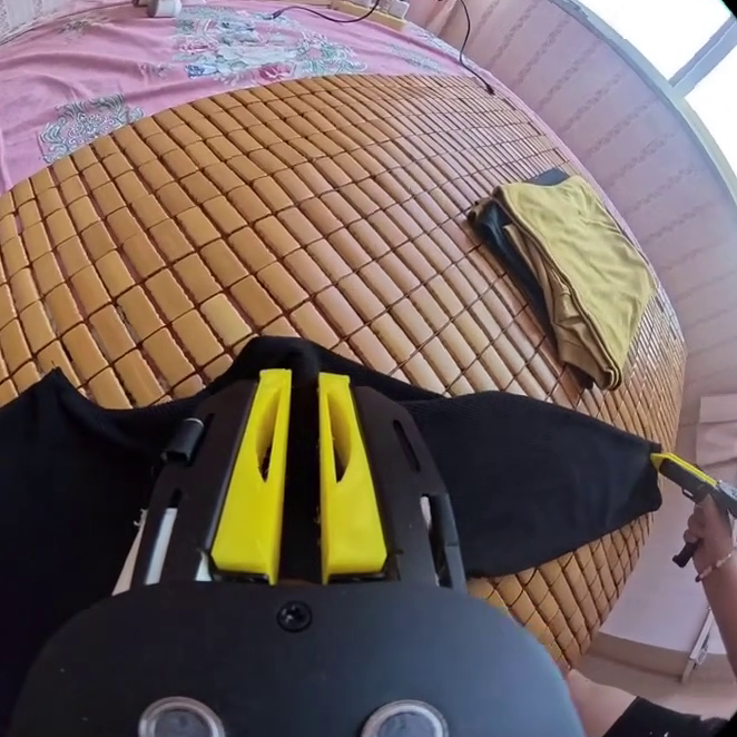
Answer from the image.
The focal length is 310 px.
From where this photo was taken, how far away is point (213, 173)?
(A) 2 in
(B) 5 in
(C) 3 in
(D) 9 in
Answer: (D)
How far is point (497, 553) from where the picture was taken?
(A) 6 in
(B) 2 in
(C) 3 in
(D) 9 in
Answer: (D)
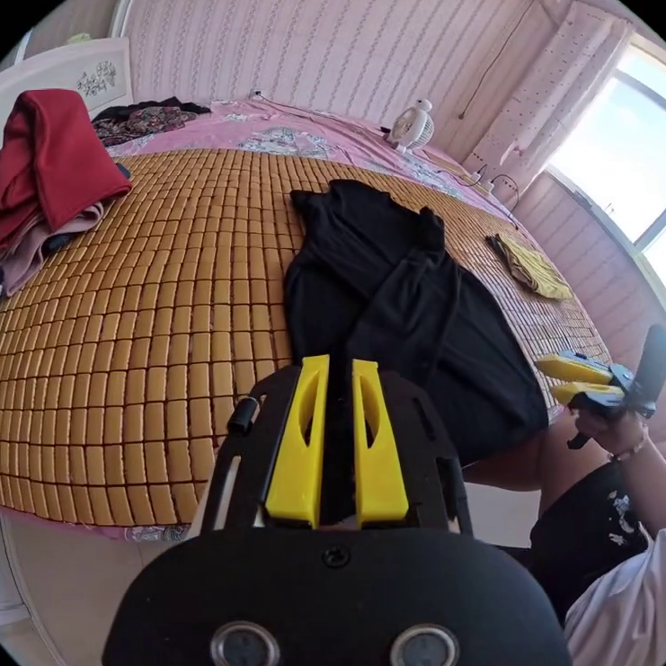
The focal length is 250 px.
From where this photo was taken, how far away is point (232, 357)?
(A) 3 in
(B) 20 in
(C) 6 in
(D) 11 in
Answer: (D)
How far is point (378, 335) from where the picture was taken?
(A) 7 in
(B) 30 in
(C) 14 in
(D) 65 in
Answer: (C)
